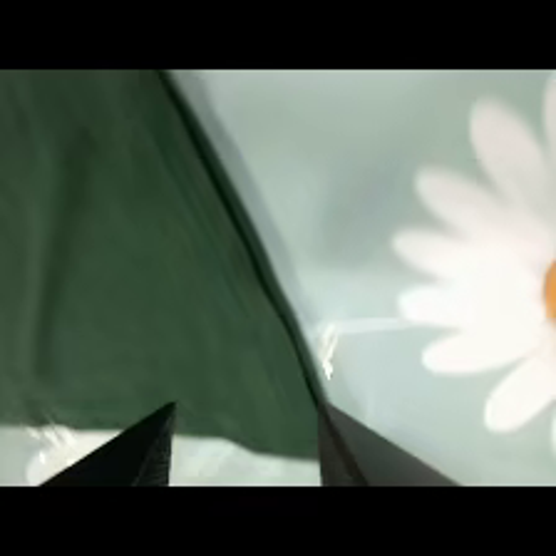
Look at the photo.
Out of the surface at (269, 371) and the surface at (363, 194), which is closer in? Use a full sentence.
Of the two, the surface at (269, 371) and the surface at (363, 194), the one nearest the camera is the surface at (363, 194).
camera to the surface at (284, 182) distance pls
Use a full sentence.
The camera depth at the surface at (284, 182) is 18.8cm.
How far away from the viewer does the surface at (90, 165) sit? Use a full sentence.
The distance from the camera to the surface at (90, 165) is 22.6cm.
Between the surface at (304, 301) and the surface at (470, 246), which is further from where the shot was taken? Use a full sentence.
Comparing how far the surface at (470, 246) and the surface at (304, 301) are from the camera, the farther is the surface at (304, 301).
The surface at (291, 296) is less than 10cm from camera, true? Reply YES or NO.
NO
